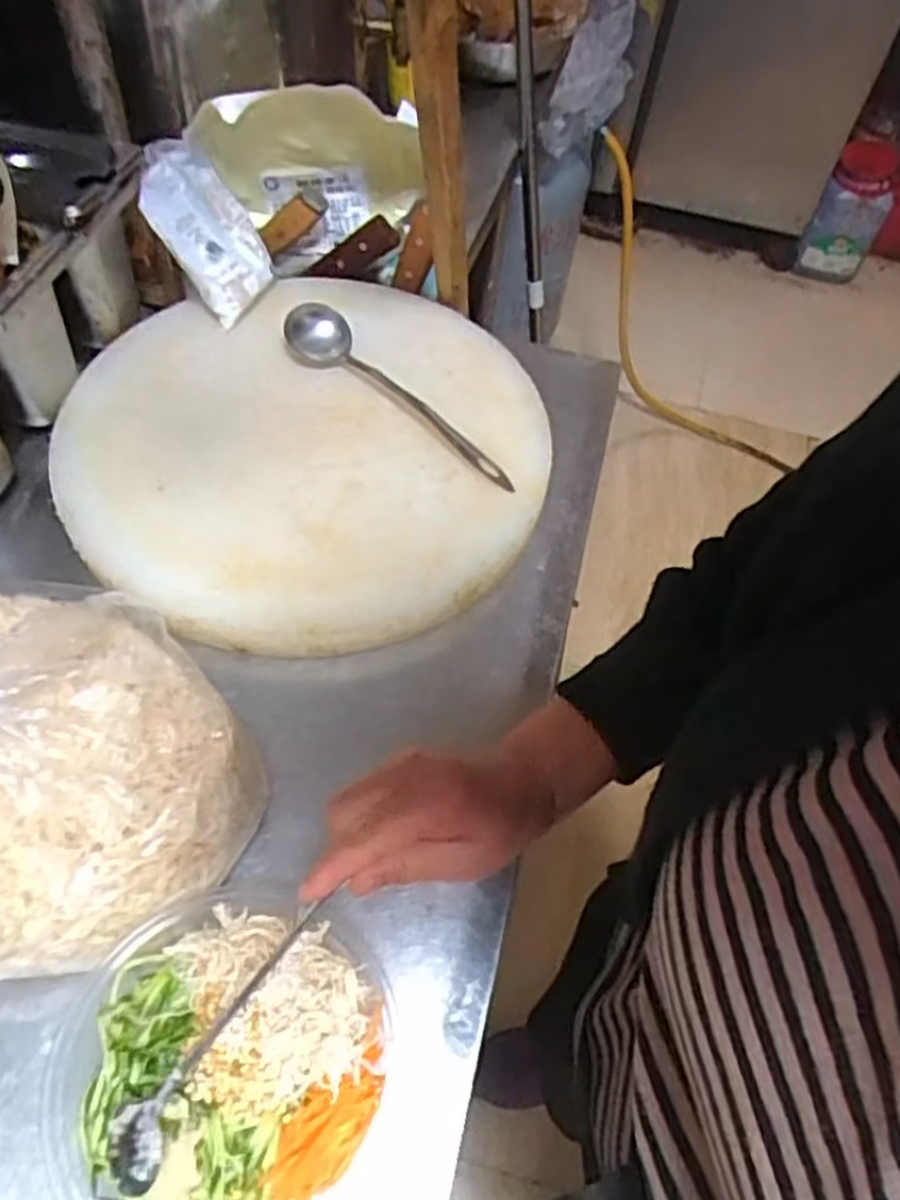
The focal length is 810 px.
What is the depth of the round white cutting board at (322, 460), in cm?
69.4
